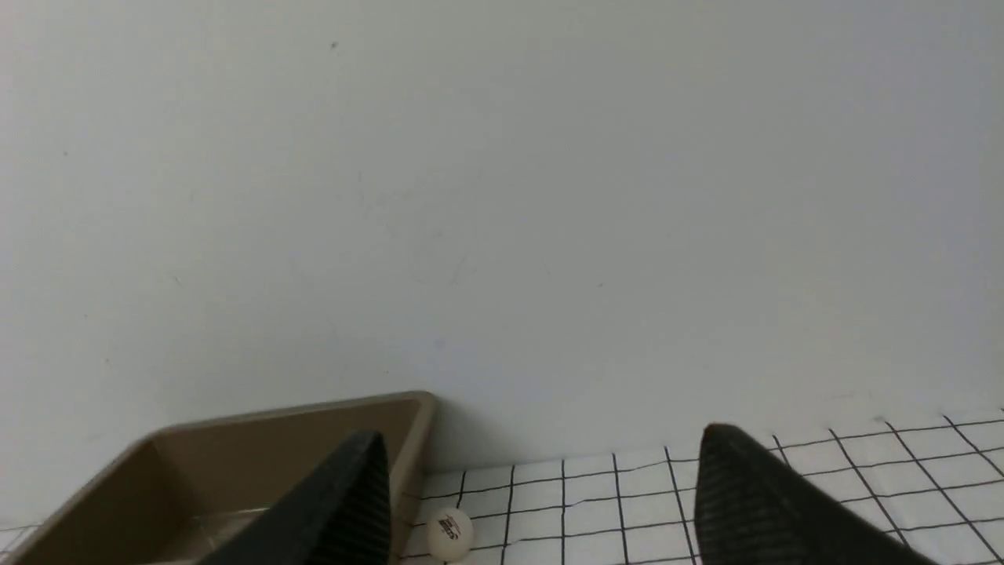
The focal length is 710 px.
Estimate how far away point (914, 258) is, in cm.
58.4
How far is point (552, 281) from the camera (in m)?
0.61
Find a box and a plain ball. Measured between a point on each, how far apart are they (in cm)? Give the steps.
Box: pixel (204, 473), depth ≈ 68.1 cm
Plain ball: pixel (448, 526), depth ≈ 56.1 cm
Gap in the image plane ≈ 24.4 cm
Depth gap = 68.1 − 56.1 = 12.0 cm
Total distance = √(gap in the image plane² + depth gap²) = √(24.4² + 12.0²) = 27.2 cm
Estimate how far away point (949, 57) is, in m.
0.52
